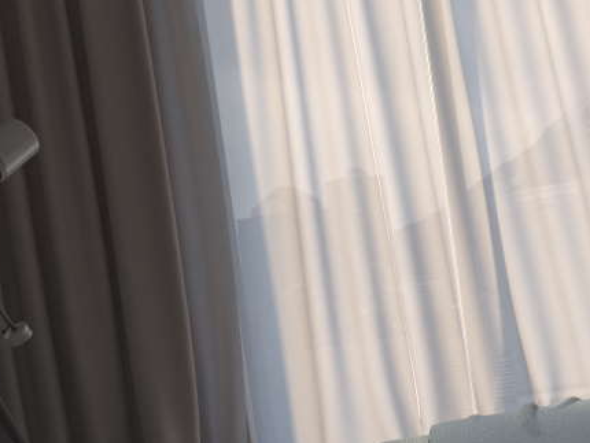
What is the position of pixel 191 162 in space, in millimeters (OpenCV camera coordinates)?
(-321, -188, 3914)

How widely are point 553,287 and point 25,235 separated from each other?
1.75 meters

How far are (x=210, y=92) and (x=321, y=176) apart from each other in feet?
1.48

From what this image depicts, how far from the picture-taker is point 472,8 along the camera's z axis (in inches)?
162

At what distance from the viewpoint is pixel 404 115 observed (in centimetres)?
404

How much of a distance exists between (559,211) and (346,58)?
3.05 ft

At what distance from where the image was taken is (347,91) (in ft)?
13.2

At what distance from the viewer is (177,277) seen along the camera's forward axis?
3.84 metres

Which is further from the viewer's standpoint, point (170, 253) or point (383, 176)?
point (383, 176)

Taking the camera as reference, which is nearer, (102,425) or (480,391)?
(102,425)

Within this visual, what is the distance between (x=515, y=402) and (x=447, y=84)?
1127 mm

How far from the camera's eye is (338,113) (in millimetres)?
4063

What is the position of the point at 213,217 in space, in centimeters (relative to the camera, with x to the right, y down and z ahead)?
(-25, -1, 394)

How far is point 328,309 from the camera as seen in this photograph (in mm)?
4113

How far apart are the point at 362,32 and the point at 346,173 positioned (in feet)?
1.61

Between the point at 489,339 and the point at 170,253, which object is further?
the point at 489,339

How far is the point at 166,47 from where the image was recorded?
12.8ft

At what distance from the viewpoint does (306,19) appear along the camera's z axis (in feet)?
13.2

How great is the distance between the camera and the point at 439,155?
416 cm

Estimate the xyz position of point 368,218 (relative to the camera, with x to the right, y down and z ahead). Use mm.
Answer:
(246, -9, 4052)

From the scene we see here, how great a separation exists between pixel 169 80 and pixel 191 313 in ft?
2.45
